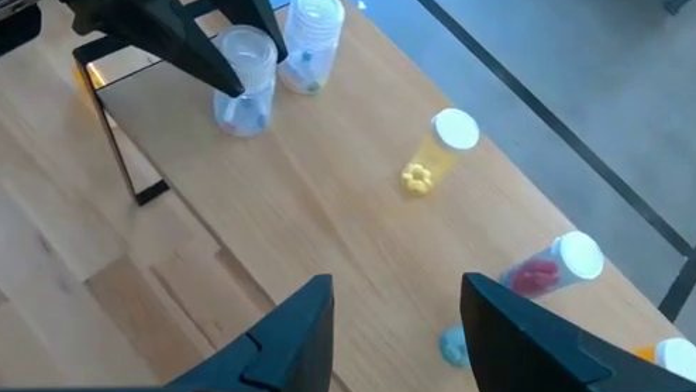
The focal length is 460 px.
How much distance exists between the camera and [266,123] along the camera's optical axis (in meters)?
0.29

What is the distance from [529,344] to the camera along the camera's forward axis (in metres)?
0.07

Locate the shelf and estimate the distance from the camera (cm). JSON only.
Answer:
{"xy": [367, 158], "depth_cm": 30.9}

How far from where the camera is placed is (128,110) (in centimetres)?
27.7

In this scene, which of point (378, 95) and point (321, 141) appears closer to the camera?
point (321, 141)

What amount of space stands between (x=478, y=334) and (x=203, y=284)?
1.097 ft

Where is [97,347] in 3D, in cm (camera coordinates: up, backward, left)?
(-11.5, -34.6, 19.0)

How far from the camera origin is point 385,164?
1.019 feet

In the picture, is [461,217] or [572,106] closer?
[461,217]

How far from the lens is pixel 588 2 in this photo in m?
2.25

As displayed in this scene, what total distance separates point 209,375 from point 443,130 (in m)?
0.21

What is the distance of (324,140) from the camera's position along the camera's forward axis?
1.002 ft

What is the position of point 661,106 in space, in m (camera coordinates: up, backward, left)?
(0.408, -2.038, -1.426)

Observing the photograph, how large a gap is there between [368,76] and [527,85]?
1.74m

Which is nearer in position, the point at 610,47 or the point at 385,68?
the point at 385,68

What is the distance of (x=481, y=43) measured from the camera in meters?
1.92

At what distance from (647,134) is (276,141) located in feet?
6.95

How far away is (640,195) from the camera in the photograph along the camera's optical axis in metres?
1.75
